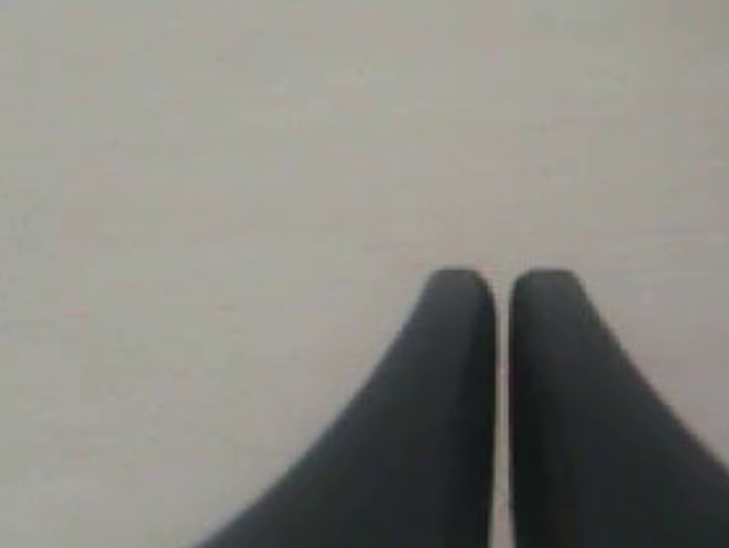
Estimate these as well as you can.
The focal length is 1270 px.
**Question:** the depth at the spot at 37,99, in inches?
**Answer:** 19.3

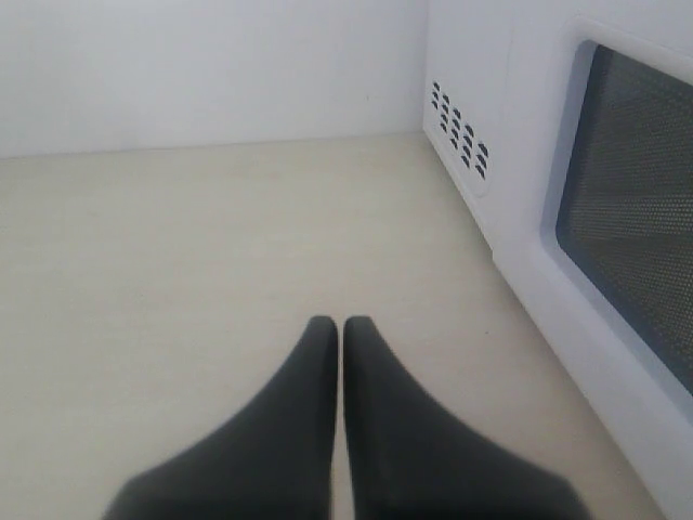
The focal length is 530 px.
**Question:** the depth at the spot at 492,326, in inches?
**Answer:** 14.9

